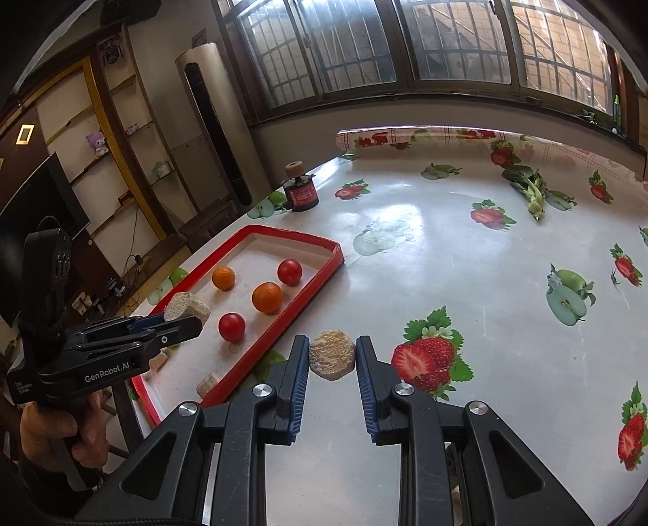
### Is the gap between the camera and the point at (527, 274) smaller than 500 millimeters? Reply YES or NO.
YES

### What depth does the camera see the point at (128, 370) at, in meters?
Depth: 0.107 meters.

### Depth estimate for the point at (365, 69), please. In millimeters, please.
Close to 1200 millimeters.

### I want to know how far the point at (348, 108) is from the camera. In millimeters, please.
About 1291 millimeters.

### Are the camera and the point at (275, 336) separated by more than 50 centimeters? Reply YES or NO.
NO

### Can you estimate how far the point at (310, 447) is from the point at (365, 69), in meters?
About 1.848 meters.

